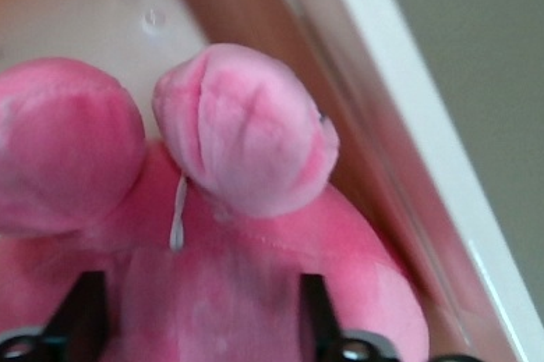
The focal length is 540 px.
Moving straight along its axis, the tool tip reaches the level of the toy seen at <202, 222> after 0.2 inches.
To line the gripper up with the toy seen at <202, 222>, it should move 0.0 inches to the left and 0.9 inches up.
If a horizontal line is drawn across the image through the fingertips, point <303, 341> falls below it.
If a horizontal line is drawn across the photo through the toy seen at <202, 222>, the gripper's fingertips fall below it.
